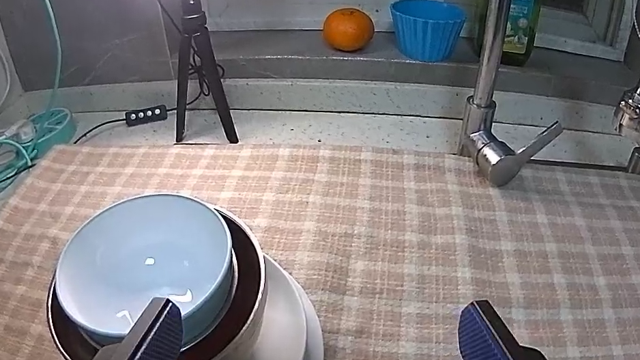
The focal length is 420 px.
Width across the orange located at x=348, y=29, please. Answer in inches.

2.9in

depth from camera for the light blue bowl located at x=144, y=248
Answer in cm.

25.1cm

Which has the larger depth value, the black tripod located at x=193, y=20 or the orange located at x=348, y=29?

The orange

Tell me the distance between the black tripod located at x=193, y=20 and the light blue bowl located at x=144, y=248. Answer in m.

0.344m

